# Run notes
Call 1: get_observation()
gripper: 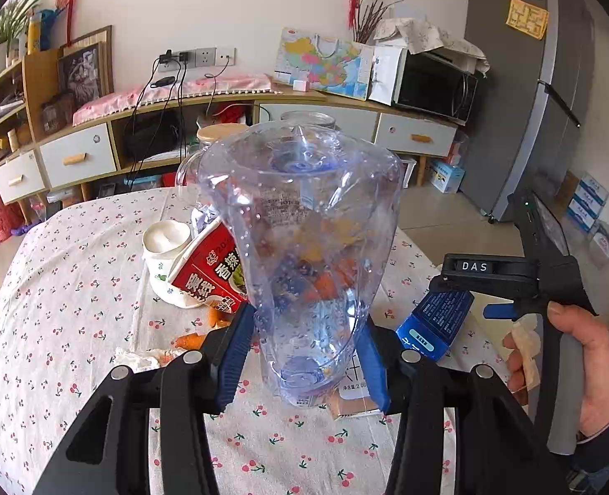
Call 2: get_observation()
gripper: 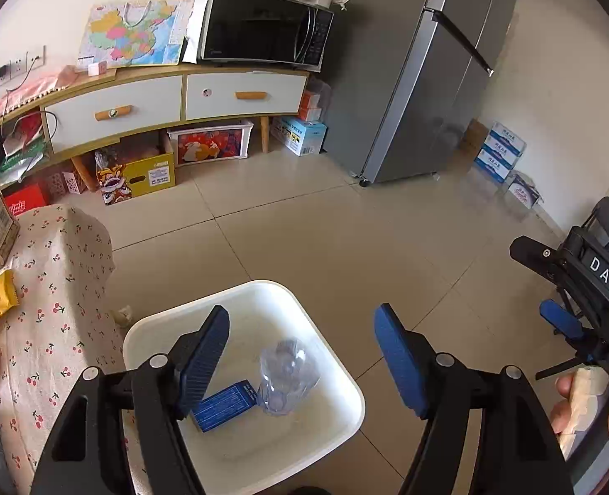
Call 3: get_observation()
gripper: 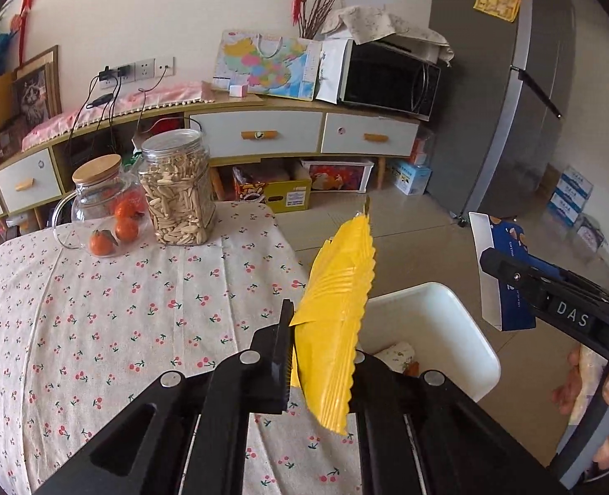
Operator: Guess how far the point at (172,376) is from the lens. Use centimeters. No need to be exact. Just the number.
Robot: 7
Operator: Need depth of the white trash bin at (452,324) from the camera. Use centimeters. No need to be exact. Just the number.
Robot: 39
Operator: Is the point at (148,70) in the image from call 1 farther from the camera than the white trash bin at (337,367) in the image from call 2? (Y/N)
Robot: Y
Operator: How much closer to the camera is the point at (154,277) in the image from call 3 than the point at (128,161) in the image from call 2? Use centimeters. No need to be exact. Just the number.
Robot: 39
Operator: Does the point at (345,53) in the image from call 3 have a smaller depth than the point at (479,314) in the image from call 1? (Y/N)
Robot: N
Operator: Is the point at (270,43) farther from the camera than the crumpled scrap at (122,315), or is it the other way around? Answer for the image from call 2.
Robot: point at (270,43)
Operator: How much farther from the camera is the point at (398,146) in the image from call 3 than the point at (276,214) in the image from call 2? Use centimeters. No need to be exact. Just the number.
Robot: 22
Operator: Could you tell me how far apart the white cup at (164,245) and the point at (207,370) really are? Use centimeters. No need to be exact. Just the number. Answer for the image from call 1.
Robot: 19
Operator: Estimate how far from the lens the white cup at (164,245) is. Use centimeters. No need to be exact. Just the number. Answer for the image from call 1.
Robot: 23
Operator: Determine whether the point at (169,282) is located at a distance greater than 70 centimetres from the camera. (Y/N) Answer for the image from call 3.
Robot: N
